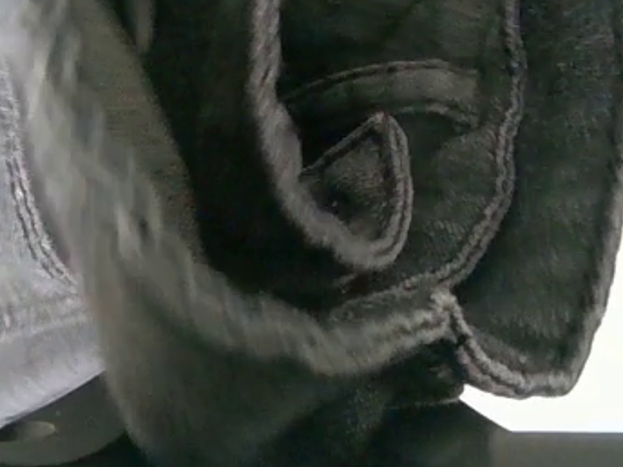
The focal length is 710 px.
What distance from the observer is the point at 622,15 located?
10.9 centimetres

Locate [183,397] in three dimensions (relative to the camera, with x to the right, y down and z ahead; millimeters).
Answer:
(-14, 17, 76)

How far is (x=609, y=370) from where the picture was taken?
225 mm

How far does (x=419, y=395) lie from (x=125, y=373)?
0.035m

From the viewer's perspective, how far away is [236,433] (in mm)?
77

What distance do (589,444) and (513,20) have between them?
0.096 meters

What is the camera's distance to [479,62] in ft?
0.381

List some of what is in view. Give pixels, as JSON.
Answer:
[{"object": "trousers", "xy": [328, 134]}]

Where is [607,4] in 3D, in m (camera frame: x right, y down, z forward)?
(0.047, -0.036, 0.111)

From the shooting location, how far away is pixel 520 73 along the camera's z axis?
11.6 centimetres

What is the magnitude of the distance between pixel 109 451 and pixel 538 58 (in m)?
0.089

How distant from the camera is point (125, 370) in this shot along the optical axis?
0.077 m

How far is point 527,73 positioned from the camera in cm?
11.5

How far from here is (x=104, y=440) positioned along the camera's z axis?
7.1 cm
